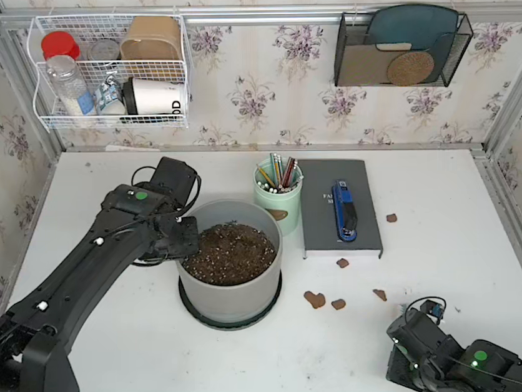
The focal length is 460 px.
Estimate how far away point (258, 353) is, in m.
0.88
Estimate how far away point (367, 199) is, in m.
1.08
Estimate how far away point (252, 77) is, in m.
1.12
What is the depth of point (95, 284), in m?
0.59
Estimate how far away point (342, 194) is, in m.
1.03
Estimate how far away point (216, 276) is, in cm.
86.6
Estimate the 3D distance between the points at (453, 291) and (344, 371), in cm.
29.8
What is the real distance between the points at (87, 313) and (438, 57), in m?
0.85
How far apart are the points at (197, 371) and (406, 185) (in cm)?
66.0
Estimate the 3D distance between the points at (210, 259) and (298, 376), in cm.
27.5
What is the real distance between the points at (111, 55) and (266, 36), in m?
0.34
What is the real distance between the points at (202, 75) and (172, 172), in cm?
50.6
